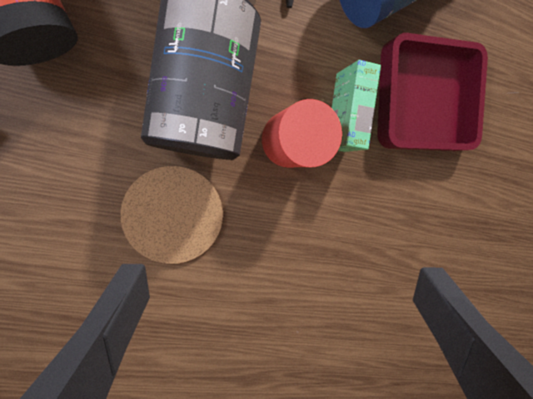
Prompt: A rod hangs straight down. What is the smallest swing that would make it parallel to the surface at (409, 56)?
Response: about 90 deg

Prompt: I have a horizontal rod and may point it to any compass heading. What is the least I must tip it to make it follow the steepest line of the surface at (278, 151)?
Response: about 90 deg

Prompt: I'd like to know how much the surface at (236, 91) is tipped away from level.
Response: about 41 deg

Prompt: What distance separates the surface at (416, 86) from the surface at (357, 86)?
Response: about 10 cm

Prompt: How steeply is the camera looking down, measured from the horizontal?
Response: about 75 deg

